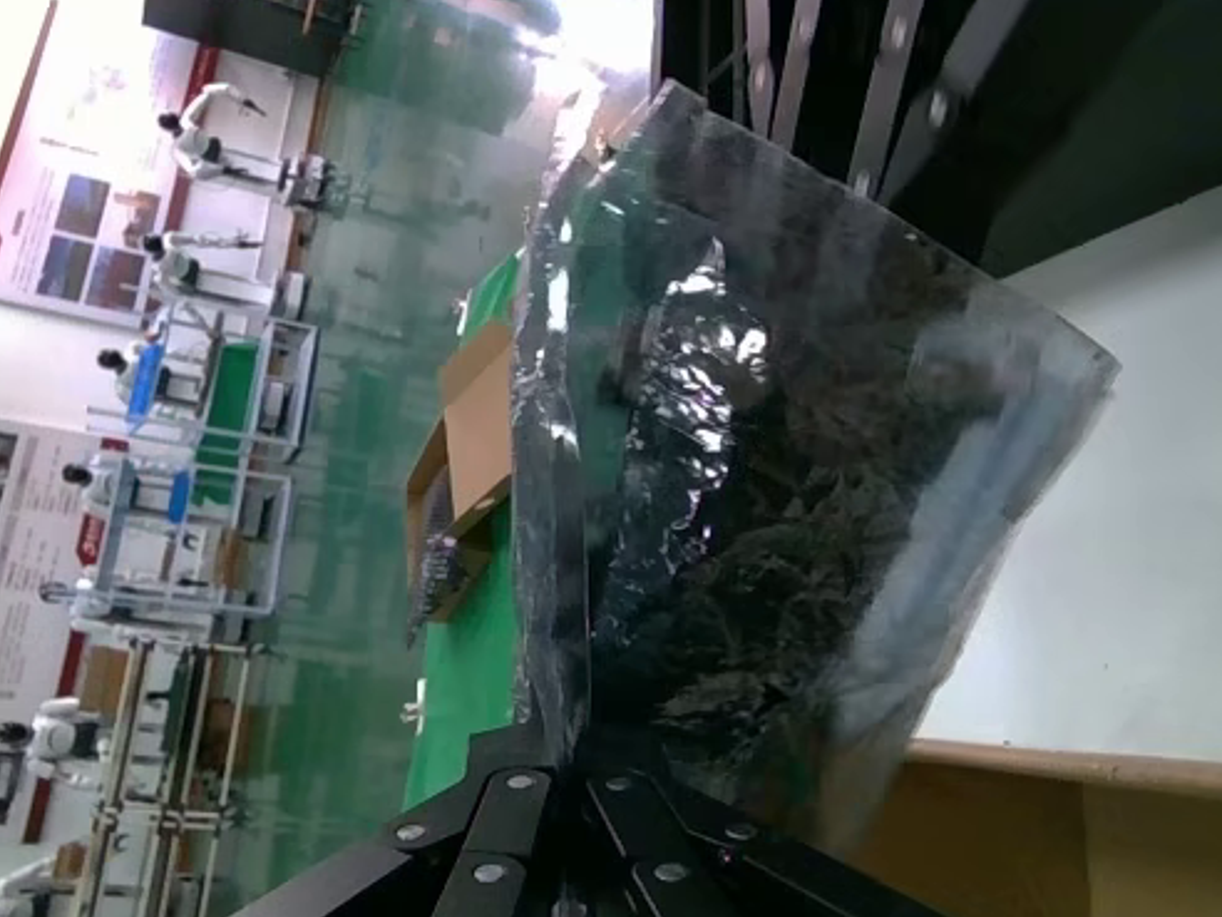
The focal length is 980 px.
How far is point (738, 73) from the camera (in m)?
0.602
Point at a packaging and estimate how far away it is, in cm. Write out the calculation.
Location: (463, 458)
Opposite edges: (423, 612), (503, 325)
Size in the image = √((503 - 423)² + (612 - 325)²) = 298 px
Physical size ≈ 39.0 cm
Depth = focal length × physical size / size in the image = 980 × 39.0 / 298 = 128.3 cm
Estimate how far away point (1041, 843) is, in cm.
42.0
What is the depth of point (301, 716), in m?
5.055
